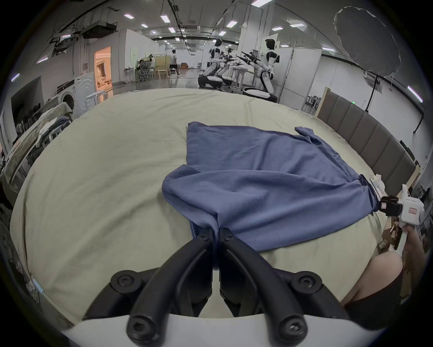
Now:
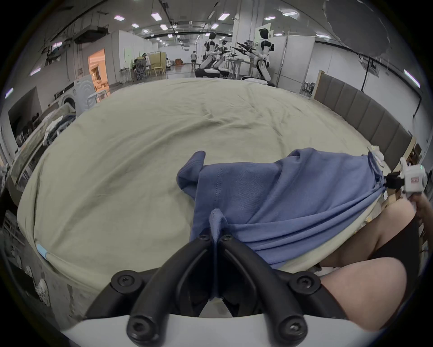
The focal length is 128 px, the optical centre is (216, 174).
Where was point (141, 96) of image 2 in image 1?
[125, 113]
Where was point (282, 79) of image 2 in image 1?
[285, 92]
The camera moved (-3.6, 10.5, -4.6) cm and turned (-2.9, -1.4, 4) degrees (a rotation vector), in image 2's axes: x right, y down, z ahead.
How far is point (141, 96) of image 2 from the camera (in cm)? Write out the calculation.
Match in image 1: (125, 113)
Lens distortion: too large to triangulate
Depth by eye ≈ 42.3 cm
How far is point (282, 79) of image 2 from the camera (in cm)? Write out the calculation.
Match in image 1: (285, 92)
Lens distortion: too large to triangulate
Depth by eye ≈ 256.4 cm
